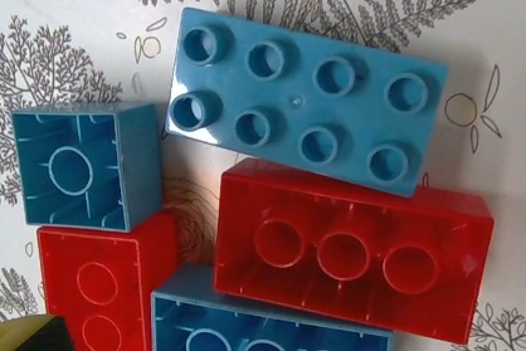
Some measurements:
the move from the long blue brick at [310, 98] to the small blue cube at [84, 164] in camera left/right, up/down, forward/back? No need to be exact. left: 0.06 m, down: 0.02 m, forward: 0.02 m
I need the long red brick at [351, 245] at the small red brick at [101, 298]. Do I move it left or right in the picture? left
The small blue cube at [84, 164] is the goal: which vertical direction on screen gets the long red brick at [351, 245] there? up
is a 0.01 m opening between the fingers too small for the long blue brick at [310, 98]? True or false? true
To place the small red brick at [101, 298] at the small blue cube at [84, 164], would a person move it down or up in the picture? up
